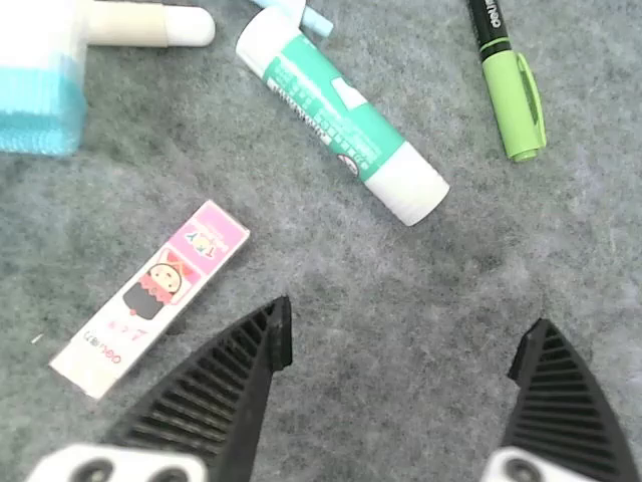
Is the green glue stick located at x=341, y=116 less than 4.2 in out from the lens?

No

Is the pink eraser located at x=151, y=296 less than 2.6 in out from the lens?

No

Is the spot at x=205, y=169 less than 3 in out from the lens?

No

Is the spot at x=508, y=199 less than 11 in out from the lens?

Yes

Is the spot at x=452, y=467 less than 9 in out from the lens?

Yes

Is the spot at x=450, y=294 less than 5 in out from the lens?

No

